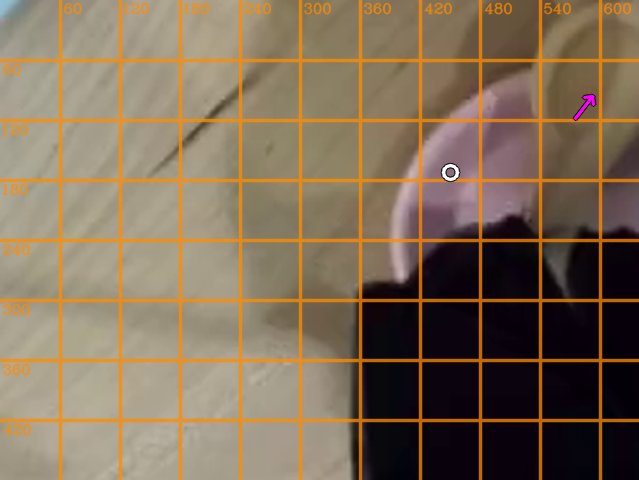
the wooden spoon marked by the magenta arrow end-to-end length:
4 cm.
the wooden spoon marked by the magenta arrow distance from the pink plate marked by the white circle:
4 cm.
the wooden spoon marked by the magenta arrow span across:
3 cm.
